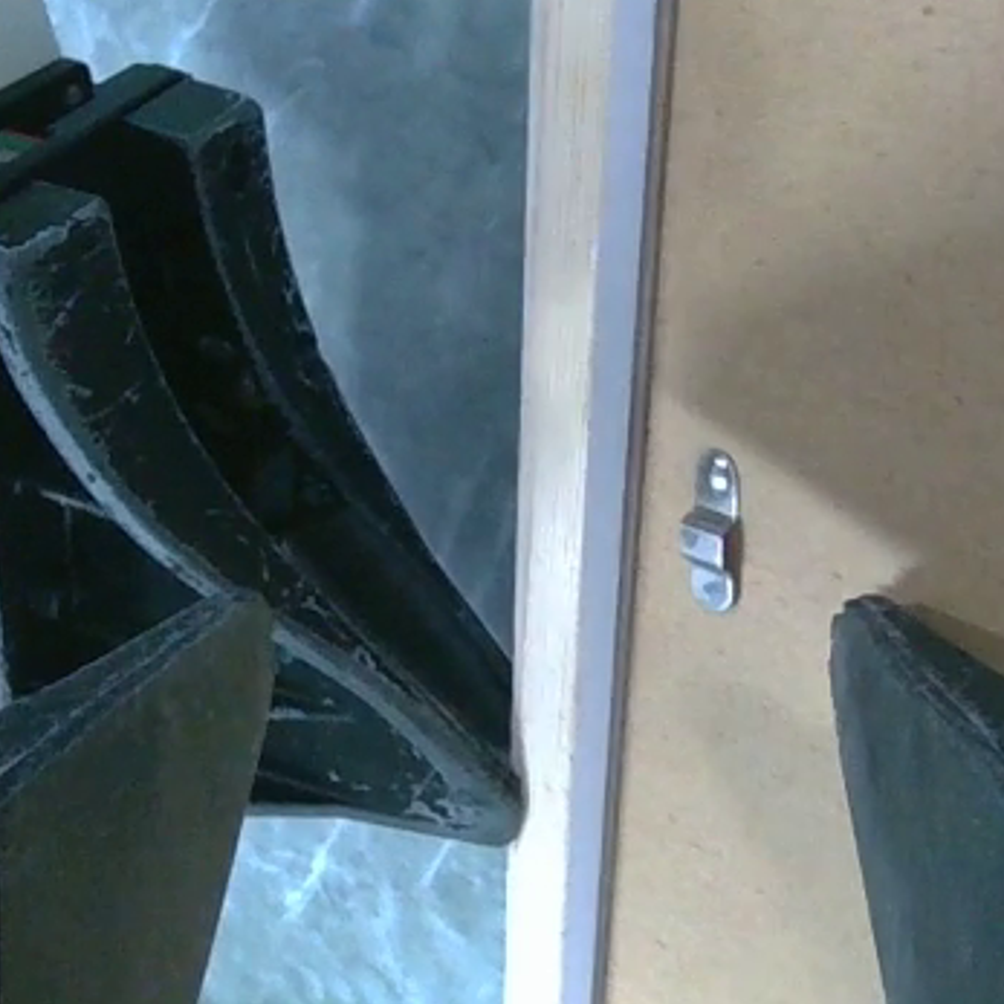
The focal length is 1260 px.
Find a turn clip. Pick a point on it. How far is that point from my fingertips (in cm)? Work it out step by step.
Where the fingertips would meet: pixel (550, 618), depth ≈ 14.9 cm
Turn clip: pixel (710, 530), depth ≈ 17.3 cm
Ahead = object depth − fingertip depth = 17.3 − 14.9 = 2.4 cm
Right of the fingertips ≈ 2.1 cm
Down from the fingertips ≈ -0.9 cm
Total distance = √(ahead² + right² + down²) = √(2.4² + 2.1² + (-0.9)²) = 3.3 cm
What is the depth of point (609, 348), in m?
0.17
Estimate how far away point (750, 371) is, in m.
0.17
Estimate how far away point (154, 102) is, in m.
0.18
